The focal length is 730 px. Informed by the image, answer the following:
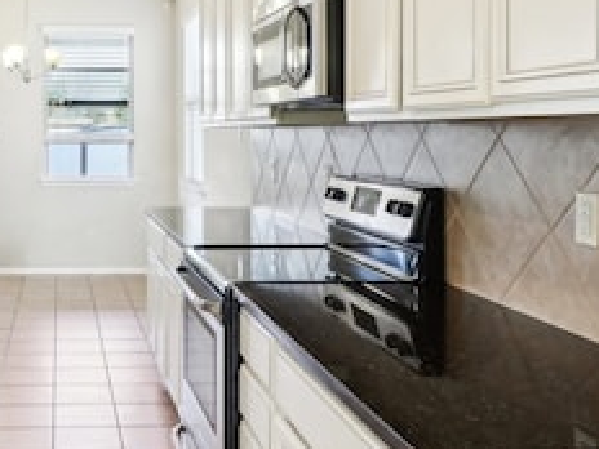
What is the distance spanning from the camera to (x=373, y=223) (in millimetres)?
2550

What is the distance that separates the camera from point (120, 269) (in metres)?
6.84

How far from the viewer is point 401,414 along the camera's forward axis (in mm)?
1260

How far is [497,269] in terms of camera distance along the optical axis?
83.6 inches

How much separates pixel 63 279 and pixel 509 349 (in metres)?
5.36

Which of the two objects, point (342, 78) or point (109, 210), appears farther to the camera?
point (109, 210)

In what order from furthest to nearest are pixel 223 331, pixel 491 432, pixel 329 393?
1. pixel 223 331
2. pixel 329 393
3. pixel 491 432

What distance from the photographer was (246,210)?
4298 mm

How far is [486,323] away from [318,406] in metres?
0.56

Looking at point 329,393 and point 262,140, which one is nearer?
point 329,393

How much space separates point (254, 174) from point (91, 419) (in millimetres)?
1873

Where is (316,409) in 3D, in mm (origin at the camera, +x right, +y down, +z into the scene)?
(13, 354, 1534)

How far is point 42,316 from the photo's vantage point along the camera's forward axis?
201 inches

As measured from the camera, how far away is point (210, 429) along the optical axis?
7.49ft

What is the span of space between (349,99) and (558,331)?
78 cm

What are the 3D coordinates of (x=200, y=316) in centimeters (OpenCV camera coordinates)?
(-33, 29, 234)

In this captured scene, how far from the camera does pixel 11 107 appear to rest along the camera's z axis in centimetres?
633

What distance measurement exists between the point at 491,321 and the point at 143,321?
3.57 m

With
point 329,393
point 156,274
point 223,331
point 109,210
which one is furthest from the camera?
point 109,210

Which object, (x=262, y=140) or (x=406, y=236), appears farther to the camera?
(x=262, y=140)

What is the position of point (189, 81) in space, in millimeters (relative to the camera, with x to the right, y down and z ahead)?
(-882, -1144, 5743)

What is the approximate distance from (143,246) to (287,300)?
505 centimetres

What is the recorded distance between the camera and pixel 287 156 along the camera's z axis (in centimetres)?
394
